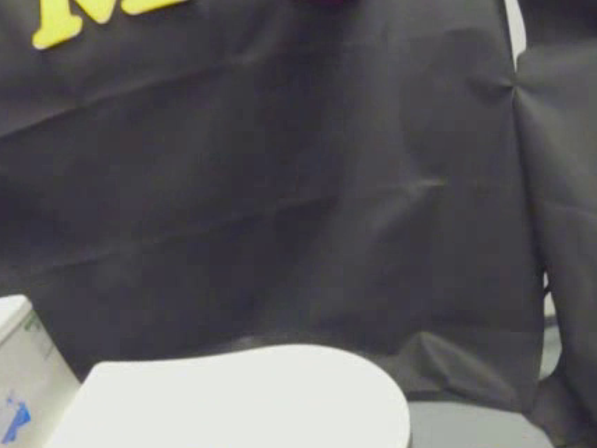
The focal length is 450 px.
Seen from the camera, which is farther off, the black cloth wall near (232, 179) or the white lid near (237, 430)?
[a] the black cloth wall
[b] the white lid
Answer:
[a] the black cloth wall
Seen from the camera, which is farther off, the surface at (357, 289) or the surface at (282, 383)?
[a] the surface at (357, 289)
[b] the surface at (282, 383)
Answer:
[a] the surface at (357, 289)
Seen from the camera, which is farther off, the surface at (59, 380) or the surface at (465, 306)?
[a] the surface at (59, 380)
[b] the surface at (465, 306)
Answer:
[b] the surface at (465, 306)
Seen from the camera, which is farther off, the surface at (458, 190) or the surface at (321, 293)?
[a] the surface at (321, 293)
[b] the surface at (458, 190)
Answer:
[a] the surface at (321, 293)
So how far is the black cloth wall near (232, 179) from the white lid near (237, 430)?
[a] 415 millimeters
[b] 1340 millimeters
[c] 746 millimeters
[d] 2406 millimeters
Answer:
[c] 746 millimeters
What's the z-distance of the surface at (52, 334) from the camera?
[a] 2400 millimeters
[b] 560 millimeters
[c] 4967 millimeters
[d] 1160 millimeters
Answer:
[d] 1160 millimeters
